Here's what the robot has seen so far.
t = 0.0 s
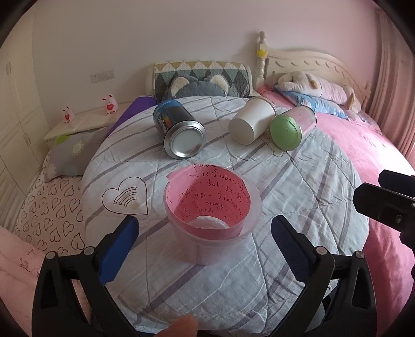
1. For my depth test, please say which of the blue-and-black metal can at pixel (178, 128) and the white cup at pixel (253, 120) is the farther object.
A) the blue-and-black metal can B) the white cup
B
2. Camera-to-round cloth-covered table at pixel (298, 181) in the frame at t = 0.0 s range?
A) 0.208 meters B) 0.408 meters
A
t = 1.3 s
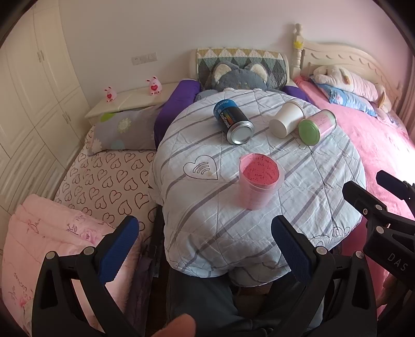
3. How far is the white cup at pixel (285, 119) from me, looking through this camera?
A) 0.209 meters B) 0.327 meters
B
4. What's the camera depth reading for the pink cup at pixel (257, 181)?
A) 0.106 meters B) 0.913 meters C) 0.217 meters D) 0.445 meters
C
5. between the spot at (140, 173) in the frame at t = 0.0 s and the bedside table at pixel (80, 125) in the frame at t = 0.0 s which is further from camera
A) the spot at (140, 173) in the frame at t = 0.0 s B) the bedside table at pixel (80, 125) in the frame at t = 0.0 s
B
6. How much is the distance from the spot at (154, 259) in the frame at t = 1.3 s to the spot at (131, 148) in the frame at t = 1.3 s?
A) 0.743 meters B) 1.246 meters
A
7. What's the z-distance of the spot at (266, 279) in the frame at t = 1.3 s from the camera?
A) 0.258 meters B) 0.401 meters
A
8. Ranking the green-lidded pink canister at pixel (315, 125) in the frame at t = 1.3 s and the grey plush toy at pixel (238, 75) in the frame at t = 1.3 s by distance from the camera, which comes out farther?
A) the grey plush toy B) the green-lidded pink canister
A
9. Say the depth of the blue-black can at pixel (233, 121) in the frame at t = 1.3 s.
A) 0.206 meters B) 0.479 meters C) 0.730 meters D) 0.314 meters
D
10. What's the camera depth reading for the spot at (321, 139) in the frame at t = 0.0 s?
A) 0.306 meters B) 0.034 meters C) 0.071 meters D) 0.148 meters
A
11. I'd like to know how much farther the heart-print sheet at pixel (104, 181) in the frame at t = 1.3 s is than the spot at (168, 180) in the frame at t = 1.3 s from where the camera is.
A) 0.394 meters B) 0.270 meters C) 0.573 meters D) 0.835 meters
C
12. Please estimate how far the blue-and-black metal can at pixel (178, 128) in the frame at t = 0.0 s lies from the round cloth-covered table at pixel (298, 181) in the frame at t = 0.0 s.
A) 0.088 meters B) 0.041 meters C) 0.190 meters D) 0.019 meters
C
